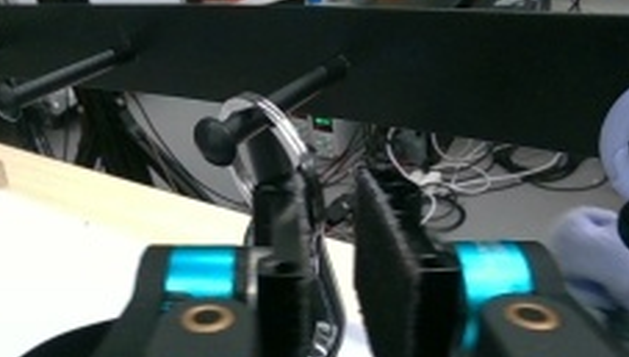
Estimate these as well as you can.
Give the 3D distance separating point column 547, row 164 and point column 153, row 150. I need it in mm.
975 mm
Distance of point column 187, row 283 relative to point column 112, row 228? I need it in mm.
396 mm
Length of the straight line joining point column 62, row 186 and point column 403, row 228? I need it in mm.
483 mm
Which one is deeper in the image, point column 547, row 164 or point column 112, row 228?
Point column 547, row 164
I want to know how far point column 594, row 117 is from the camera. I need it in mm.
108 mm
